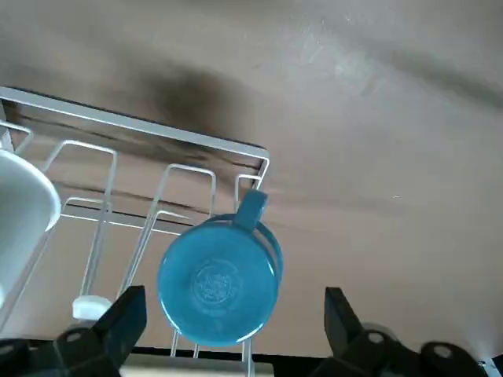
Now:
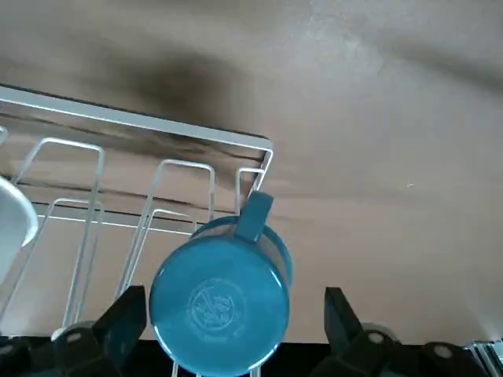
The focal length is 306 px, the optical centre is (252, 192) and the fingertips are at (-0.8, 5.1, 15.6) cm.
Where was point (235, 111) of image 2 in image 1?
[236, 123]
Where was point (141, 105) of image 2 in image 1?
[150, 114]
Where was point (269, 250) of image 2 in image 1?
[262, 239]
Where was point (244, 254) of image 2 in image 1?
[240, 238]
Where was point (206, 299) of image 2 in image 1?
[206, 277]
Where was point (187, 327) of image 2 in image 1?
[189, 299]
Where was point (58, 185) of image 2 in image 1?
[73, 186]
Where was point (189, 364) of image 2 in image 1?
[189, 334]
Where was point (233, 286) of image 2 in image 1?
[230, 266]
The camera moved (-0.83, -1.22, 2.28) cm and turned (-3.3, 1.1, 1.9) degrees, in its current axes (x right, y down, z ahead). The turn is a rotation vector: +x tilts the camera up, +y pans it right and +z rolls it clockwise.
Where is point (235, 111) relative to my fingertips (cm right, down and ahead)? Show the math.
In image 1: (236, 123)
Lens distortion: small
Corrected for the turn = (236, 123) rotated by (3.3, -1.1, -1.9) degrees = (227, 105)
Disparity in x = 227 − 235 = -8 px, too small to triangulate
Depth ≈ 23.7 cm
Right of the camera = (x − centre x) × depth / focal length = (235 − 252) × 23.7 / 306 = -1.3 cm
Down from the camera = (y − centre y) × depth / focal length = (111 − 192) × 23.7 / 306 = -6.3 cm
From the fingertips = (right, down, depth) − fingertips = (-1.3, -6.3, 23.7) − (-0.8, 5.1, 15.6) = (-0.5, -11.4, 8.1) cm
Between the fingers? no
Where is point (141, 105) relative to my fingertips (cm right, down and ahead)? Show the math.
In image 1: (150, 114)
Lens distortion: small
Corrected for the turn = (150, 114) rotated by (3.3, -1.1, -1.9) degrees = (139, 98)
Disparity in y = 98 − 105 = -7 px, too small to triangulate
Depth ≈ 22.7 cm
Right of the camera = (x − centre x) × depth / focal length = (141 − 252) × 22.7 / 306 = -8.2 cm
Down from the camera = (y − centre y) × depth / focal length = (105 − 192) × 22.7 / 306 = -6.5 cm
From the fingertips = (right, down, depth) − fingertips = (-8.2, -6.5, 22.7) − (-0.8, 5.1, 15.6) = (-7.4, -11.6, 7.1) cm
Between the fingers? no
